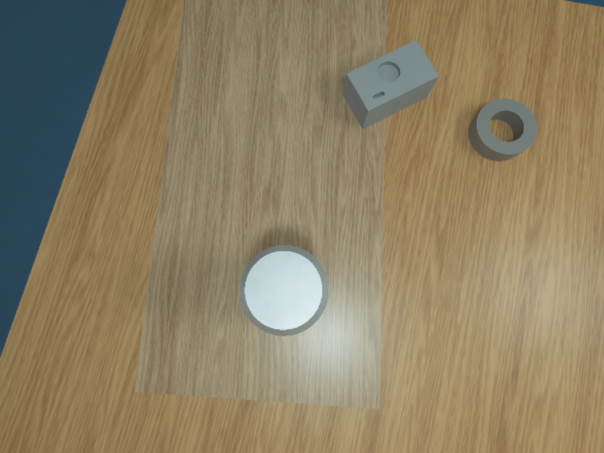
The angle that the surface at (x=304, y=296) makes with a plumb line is 90 degrees.
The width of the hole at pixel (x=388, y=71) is 2.1 cm.
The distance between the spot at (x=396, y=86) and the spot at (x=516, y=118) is 12.4 cm.
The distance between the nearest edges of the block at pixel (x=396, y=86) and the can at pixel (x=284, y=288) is 14.7 cm.
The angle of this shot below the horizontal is 80 degrees.
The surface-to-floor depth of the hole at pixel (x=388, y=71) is 0.5 cm.
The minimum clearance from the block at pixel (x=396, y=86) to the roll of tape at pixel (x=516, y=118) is 5.1 cm.
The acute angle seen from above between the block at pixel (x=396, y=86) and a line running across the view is 27 degrees.
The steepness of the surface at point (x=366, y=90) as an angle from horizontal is 1 degree.
